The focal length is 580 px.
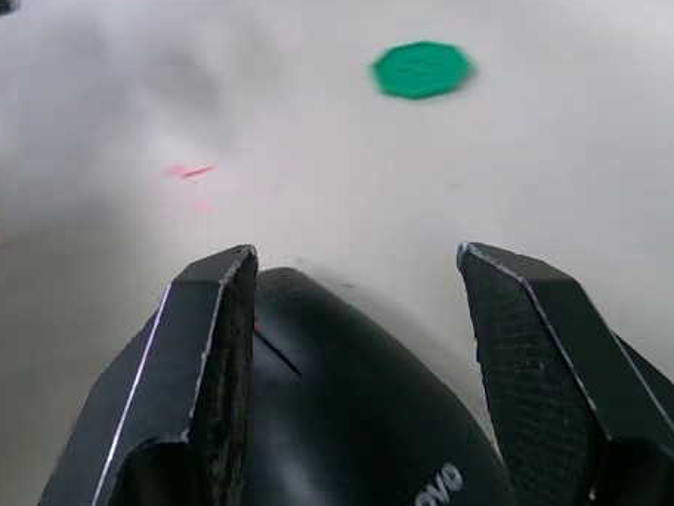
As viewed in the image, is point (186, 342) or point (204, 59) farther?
point (204, 59)

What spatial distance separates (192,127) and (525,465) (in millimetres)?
249

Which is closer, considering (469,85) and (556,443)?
(556,443)

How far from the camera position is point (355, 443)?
0.14 metres

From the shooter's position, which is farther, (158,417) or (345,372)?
(345,372)

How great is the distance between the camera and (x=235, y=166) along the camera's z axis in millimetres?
260

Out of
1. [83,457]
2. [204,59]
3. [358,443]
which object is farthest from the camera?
[204,59]

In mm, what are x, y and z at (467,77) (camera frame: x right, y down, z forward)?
(62, -84, 278)

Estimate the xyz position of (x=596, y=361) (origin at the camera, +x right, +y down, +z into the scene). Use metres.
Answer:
(0.028, 0.012, 0.065)

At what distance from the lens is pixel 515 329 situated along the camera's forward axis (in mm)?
78

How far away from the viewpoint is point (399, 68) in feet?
0.93

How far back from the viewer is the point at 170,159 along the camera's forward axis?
0.896 feet

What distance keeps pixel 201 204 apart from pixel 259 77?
9.9cm

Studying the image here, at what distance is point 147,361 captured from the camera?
6.3cm

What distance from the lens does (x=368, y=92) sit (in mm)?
283

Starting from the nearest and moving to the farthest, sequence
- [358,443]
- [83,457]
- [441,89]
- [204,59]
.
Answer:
[83,457] < [358,443] < [441,89] < [204,59]

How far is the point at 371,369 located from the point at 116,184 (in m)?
0.17

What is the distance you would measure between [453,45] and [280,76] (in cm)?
9.1

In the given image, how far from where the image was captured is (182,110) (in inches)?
11.83

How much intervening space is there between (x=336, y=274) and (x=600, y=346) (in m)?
0.14

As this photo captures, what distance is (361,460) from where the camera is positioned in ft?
0.44

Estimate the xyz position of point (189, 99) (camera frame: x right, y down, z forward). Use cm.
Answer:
(-8.0, -8.3, 30.6)

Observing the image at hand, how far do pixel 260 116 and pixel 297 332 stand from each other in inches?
6.03
